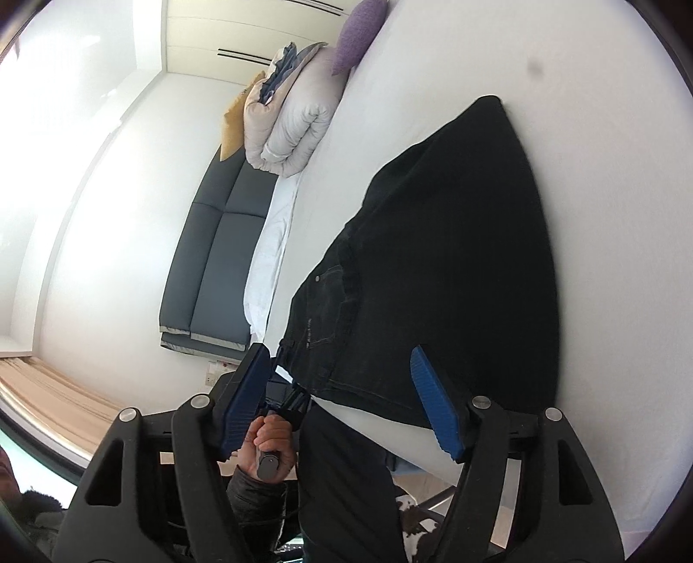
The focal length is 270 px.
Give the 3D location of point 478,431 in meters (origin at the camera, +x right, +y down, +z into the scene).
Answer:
(0.039, 0.042, 0.064)

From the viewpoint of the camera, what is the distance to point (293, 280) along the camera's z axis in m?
0.888

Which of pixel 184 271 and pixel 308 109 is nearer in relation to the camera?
pixel 308 109

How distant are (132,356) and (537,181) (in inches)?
98.19

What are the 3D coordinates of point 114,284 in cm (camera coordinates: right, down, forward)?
(-196.4, -2.3, 166.3)

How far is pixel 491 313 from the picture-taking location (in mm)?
131

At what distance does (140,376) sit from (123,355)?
0.235 m

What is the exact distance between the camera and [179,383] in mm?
1773

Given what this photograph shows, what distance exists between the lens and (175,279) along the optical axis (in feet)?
5.626

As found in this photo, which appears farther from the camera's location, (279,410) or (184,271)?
(184,271)

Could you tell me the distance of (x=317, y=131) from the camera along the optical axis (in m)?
1.063

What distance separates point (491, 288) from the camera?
134 mm

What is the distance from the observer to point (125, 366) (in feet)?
5.288

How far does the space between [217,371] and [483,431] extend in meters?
2.212

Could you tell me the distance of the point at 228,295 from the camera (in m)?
1.854

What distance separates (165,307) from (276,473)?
1835 millimetres

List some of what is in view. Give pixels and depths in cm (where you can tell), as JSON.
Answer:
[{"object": "white bed", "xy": [563, 65]}, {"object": "dark padded headboard", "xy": [212, 243], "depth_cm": 188.2}]

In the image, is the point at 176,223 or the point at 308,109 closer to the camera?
the point at 308,109
